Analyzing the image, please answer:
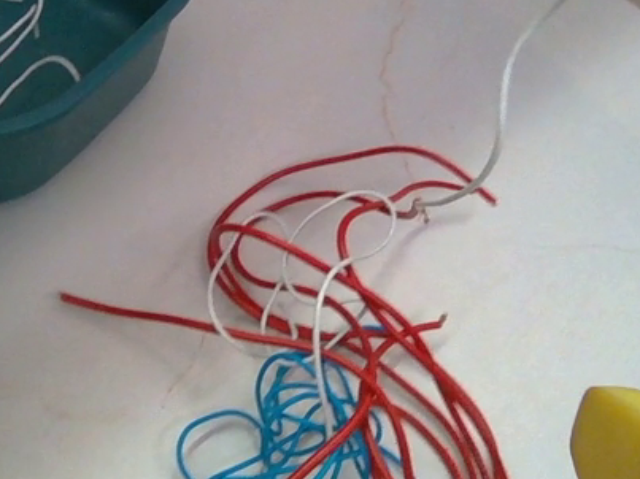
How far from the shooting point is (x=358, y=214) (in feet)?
0.994

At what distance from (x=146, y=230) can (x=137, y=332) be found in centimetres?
4.5

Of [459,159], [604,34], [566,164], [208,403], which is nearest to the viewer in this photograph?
[208,403]

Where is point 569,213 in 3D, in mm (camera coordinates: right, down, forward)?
(134, -15, 355)

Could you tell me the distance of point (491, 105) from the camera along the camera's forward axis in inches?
15.07

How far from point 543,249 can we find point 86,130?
9.15 inches

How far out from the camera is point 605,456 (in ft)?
0.307

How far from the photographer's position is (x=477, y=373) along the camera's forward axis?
0.927 feet

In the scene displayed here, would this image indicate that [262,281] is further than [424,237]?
No

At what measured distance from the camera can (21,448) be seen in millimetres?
203

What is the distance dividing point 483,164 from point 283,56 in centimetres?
12.5

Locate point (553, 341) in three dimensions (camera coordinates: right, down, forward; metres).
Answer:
(0.107, 0.047, 0.306)

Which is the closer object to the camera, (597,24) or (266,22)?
(266,22)

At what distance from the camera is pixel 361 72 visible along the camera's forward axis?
358 mm

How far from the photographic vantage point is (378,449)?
234 mm

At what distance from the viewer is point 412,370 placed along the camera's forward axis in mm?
272

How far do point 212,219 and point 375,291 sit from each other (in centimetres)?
7.9
